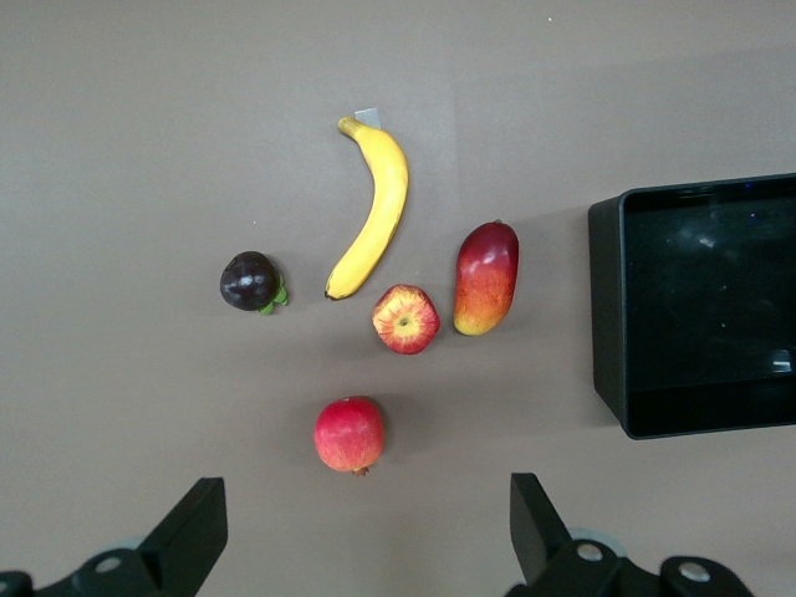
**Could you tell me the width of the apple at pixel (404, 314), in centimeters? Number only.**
6.7

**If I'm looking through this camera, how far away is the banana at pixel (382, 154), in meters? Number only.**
0.488

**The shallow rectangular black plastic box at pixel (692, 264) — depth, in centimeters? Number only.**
53.6

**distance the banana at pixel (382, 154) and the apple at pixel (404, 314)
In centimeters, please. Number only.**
16.3

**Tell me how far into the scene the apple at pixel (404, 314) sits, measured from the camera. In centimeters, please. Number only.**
48.5

